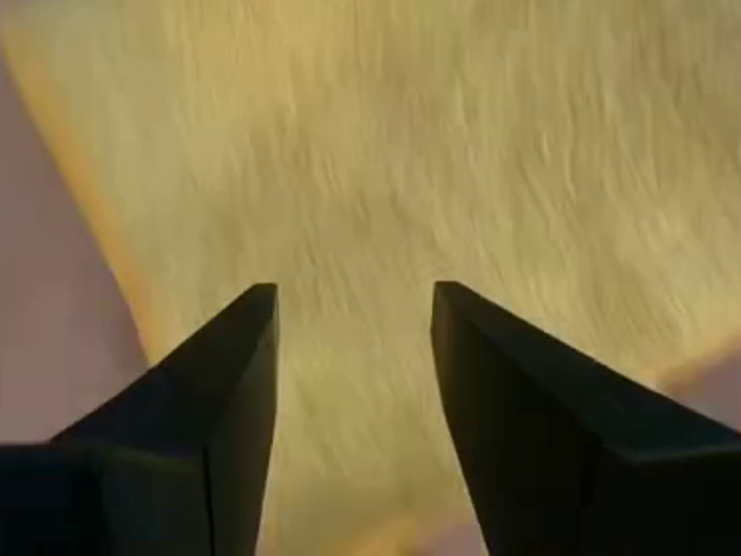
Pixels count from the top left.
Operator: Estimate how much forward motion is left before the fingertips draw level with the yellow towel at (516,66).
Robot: approx. 68mm
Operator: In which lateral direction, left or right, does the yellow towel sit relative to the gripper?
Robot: right
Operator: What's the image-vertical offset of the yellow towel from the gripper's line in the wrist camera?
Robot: up 30mm
